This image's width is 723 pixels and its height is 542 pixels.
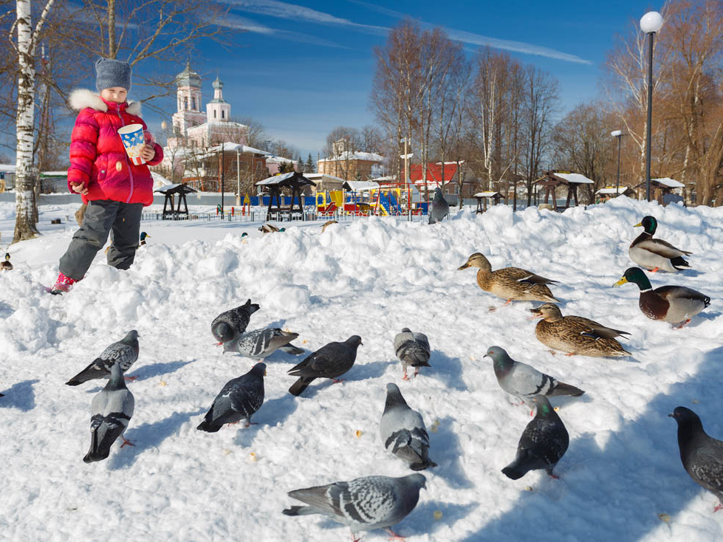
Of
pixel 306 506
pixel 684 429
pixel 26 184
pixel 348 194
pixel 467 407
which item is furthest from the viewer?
pixel 348 194

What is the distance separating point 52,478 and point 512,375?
2804 mm

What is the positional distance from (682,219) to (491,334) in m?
7.76

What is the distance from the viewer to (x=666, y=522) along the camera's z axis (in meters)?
2.19

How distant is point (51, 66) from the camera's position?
13.5m

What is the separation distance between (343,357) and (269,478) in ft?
3.53

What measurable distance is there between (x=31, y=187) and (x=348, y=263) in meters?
10.1

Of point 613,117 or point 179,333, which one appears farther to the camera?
point 613,117

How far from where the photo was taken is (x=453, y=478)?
7.96 ft

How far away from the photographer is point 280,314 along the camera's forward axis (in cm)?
462

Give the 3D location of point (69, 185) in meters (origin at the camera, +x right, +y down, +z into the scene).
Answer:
(-3.06, -0.89, 4.49)

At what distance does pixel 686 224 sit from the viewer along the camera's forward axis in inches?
365

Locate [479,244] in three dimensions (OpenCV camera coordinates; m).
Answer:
(1.87, -0.43, 7.08)

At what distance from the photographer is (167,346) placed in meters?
3.95

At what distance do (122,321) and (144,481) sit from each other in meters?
2.50

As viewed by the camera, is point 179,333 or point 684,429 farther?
point 179,333

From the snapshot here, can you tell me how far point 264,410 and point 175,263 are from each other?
10.4ft

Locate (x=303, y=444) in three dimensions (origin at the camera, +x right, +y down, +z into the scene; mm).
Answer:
(-352, 1044, 2631)

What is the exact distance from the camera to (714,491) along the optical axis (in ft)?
7.36

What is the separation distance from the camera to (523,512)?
2206 mm

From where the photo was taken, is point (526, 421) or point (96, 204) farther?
point (96, 204)

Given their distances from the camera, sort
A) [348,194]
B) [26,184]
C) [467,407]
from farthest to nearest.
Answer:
[348,194] → [26,184] → [467,407]

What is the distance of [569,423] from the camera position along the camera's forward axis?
285 centimetres
